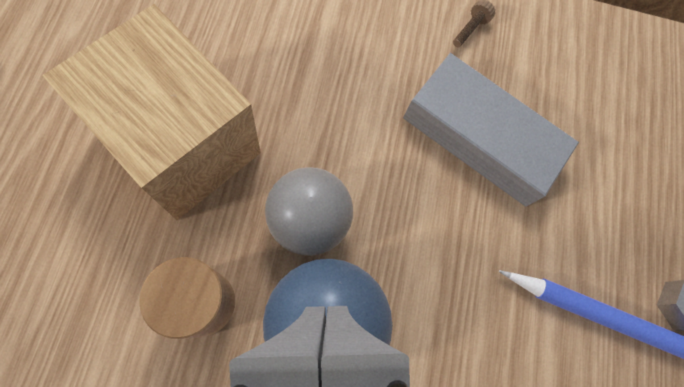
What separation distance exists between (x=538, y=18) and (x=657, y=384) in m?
0.224

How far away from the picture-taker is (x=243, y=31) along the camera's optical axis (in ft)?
0.888

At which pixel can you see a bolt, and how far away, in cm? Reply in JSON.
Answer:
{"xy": [478, 17], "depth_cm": 27.9}

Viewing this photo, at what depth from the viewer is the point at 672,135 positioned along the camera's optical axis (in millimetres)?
279

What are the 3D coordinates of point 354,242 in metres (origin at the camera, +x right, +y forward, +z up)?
(0.007, 0.241, -0.026)

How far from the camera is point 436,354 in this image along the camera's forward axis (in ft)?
0.749

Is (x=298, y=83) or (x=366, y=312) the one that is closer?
(x=366, y=312)

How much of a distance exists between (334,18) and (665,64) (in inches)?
8.54

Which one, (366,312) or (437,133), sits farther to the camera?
(437,133)

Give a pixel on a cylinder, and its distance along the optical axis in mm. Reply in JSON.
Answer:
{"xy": [186, 299], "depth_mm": 182}

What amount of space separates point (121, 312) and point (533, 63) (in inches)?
10.80

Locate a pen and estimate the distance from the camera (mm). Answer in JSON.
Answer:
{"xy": [601, 314], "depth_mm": 232}

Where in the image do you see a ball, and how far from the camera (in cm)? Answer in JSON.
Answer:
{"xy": [327, 292], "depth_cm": 17.9}

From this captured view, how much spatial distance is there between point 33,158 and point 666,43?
39.0 centimetres

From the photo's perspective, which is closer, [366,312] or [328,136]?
[366,312]

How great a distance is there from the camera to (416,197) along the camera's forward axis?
251 mm

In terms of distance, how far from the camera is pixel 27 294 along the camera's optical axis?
21.8 centimetres

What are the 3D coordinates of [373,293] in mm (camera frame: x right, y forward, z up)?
(13, 188, -41)

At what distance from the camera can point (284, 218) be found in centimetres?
20.2

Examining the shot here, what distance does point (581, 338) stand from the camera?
9.37 inches

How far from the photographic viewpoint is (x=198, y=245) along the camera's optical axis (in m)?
0.232

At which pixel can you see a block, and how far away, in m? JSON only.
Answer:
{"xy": [160, 110], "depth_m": 0.190}
